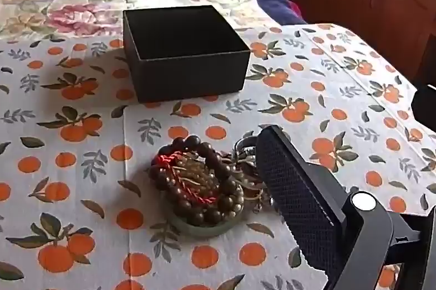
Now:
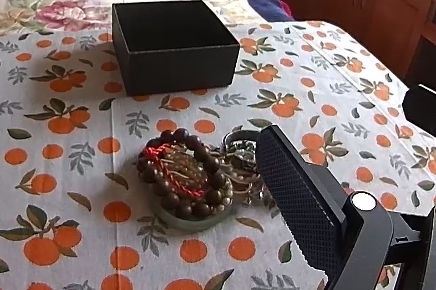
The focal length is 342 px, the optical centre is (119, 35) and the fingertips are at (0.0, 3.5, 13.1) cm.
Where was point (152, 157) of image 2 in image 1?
[164, 164]
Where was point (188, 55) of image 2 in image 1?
[199, 62]
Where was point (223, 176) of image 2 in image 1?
[234, 182]
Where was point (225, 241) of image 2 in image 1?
[236, 247]
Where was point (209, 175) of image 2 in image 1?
[221, 181]
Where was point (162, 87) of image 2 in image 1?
[174, 94]
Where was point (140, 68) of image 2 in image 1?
[151, 75]
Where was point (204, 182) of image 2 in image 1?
[216, 189]
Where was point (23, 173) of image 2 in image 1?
[36, 181]
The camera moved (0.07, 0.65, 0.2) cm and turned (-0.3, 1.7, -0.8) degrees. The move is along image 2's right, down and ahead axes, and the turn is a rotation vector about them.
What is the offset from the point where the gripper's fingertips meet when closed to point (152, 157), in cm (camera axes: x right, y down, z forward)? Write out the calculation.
Same point in image 1: (164, 164)
Lens distortion: small
With the camera's turn undone = (164, 164) rotated by (0.3, -1.7, 0.8) degrees = (152, 162)
Disparity in y = 162 - 157 = 5 px, too small to triangulate
Estimated depth ≈ 26.7 cm
Right of the camera ≈ 2.7 cm
Down from the camera ≈ 10.0 cm
From the fingertips = (right, down, depth) - fingertips = (2.7, 10.0, 26.7) - (0.0, 3.5, 13.1) = (2.7, 6.5, 13.6) cm
Is that point where the fingertips would close? no
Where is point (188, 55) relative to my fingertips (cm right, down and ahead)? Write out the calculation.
Same point in image 1: (199, 62)
Lens distortion: small
With the camera's turn undone = (199, 62) rotated by (0.3, -1.7, 0.8) degrees = (188, 61)
Disparity in y = 61 - 55 = 6 px, too small to triangulate
Estimated depth ≈ 35.5 cm
Right of the camera = (x - centre x) · depth / focal length = (188 - 119) · 35.5 / 342 = 7.2 cm
Down from the camera = (y - centre y) · depth / focal length = (55 - 35) · 35.5 / 342 = 2.1 cm
From the fingertips = (right, down, depth) - fingertips = (7.2, 2.1, 35.5) - (0.0, 3.5, 13.1) = (7.2, -1.4, 22.4) cm
Is that point where the fingertips would close? no
